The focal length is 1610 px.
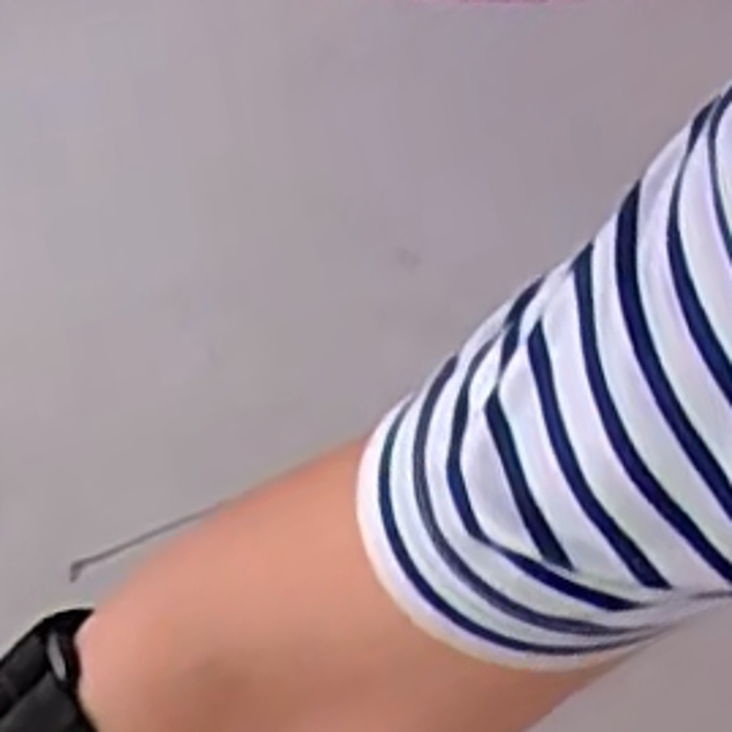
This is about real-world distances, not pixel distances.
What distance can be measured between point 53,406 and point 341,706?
1306mm

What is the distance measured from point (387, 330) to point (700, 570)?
61.80 inches

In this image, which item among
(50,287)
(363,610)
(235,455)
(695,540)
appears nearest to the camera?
(695,540)

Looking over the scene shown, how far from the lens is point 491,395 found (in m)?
0.295

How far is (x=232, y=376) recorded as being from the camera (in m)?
1.724

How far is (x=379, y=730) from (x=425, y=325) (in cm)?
155.7

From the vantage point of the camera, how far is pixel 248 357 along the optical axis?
174.4cm

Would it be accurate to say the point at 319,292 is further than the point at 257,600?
Yes

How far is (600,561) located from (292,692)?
0.085m

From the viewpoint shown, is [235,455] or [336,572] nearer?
[336,572]

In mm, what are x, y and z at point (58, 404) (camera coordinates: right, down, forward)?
(-301, 38, 1604)

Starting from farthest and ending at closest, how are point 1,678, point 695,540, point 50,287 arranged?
point 50,287
point 1,678
point 695,540

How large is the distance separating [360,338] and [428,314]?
103 mm

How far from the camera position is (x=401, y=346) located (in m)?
1.872

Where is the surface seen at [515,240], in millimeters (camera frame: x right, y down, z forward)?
(175, -146, 1880)

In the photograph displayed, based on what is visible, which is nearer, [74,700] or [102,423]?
[74,700]

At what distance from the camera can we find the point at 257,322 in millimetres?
1746

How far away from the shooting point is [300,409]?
180.8 centimetres

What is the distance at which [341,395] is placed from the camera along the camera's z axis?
6.014ft

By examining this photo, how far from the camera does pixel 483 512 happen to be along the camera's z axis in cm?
28.7

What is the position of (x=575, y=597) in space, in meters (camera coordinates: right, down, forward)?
(0.038, 0.042, 0.292)

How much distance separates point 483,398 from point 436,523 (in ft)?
0.082

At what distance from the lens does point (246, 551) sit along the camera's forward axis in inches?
13.45
